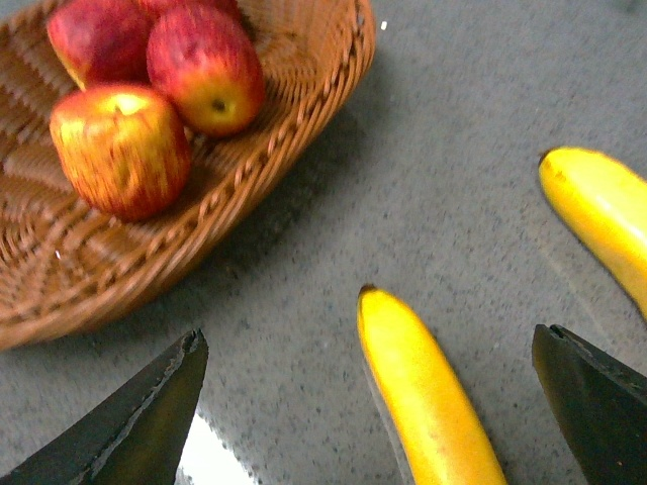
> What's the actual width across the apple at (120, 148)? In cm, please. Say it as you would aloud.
six centimetres
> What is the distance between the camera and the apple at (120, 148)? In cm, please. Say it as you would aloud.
twenty centimetres
